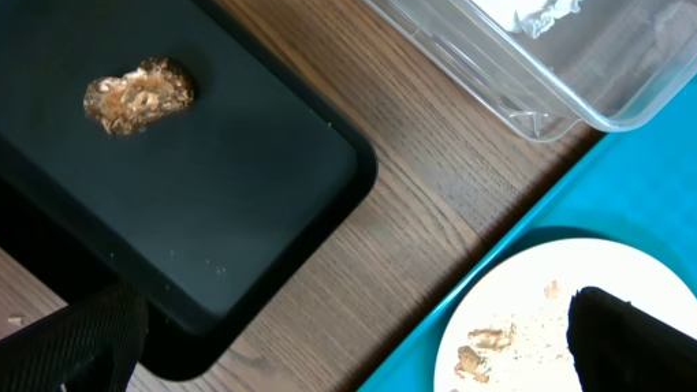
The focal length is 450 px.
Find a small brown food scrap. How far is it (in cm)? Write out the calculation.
Pixel: (131, 100)
Endpoints: (88, 117), (187, 77)
Size in the image = sqrt((187 - 88)^2 + (117 - 77)^2) = 107 px
Physical size ≈ 6.6 cm
Depth = focal length * physical size / size in the image = 450 * 6.6 / 107 = 27.8 cm
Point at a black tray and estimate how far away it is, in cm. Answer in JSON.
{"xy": [192, 208], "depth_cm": 29.4}
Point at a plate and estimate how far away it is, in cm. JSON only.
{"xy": [517, 302], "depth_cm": 29.6}
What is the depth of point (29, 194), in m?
0.285
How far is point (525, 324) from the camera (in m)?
0.298
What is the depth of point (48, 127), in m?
0.286
